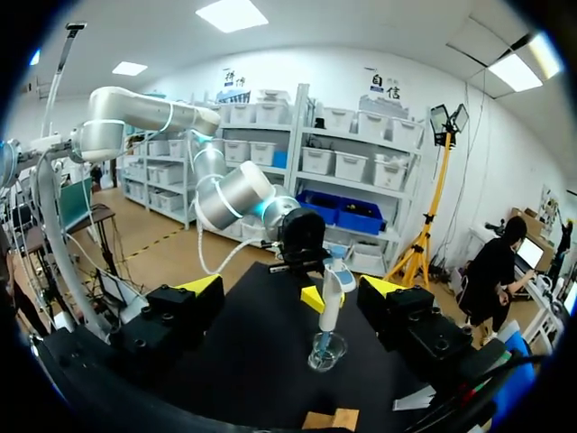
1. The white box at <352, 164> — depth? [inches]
The camera is 61.5in from the white box at <352, 164>.
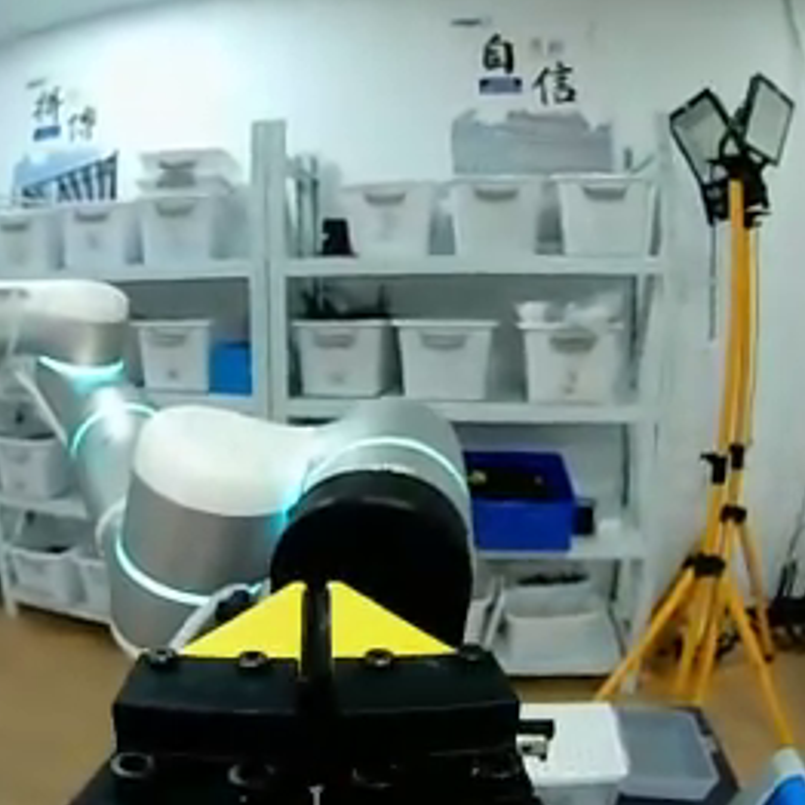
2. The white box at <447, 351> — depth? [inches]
The camera is 71.2in from the white box at <447, 351>.
